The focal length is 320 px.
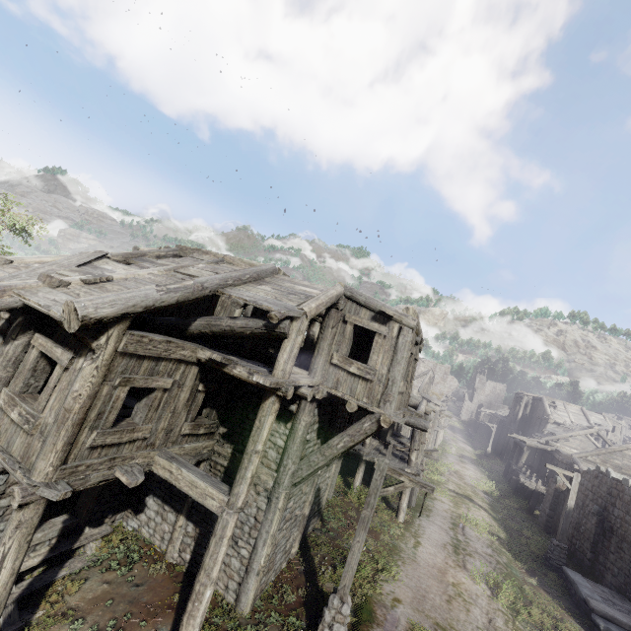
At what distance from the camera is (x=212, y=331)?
796 cm

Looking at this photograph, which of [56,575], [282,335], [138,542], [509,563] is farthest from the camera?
[509,563]

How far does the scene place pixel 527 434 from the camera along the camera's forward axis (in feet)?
152

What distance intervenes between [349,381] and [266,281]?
149 inches

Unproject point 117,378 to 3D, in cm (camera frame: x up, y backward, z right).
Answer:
(-125, -629, -394)

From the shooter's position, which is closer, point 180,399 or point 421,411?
point 180,399

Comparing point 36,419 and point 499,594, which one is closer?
point 36,419

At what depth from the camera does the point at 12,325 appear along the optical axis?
6.50 metres

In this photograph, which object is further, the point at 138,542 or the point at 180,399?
the point at 138,542

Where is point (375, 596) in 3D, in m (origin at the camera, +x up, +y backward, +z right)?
(-8.83, -9.90, 1.87)

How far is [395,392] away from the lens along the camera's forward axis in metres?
8.45

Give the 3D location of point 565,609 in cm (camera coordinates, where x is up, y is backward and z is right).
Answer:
(-1175, -1259, 998)

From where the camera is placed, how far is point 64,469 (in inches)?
227

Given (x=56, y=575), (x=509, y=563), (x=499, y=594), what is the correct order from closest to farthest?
(x=56, y=575) → (x=499, y=594) → (x=509, y=563)

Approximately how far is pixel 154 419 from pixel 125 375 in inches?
63.2

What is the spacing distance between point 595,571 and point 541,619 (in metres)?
7.87

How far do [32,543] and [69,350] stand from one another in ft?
18.4

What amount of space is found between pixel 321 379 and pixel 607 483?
18.9 meters

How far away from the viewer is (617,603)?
1305 cm

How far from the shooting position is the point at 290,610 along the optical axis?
871 cm

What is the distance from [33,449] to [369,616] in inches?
384

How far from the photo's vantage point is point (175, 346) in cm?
729

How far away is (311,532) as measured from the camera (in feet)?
40.0
